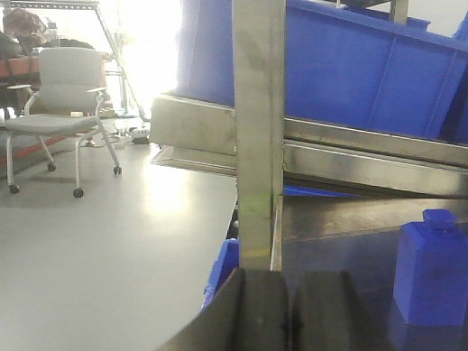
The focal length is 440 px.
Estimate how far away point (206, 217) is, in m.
2.416
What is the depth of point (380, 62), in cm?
68.9
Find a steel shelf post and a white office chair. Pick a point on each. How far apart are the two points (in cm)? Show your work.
Steel shelf post: at (259, 135), depth ~ 59.2 cm
White office chair: at (62, 99), depth ~ 286.0 cm
Offset across the image ~ 146.1 cm
Depth offset = 286.0 - 59.2 = 226.8 cm
Straight-line distance = sqrt(offset across the image**2 + depth offset**2) = sqrt(146.1**2 + 226.8**2) = 269.8 cm
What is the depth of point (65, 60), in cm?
281.8
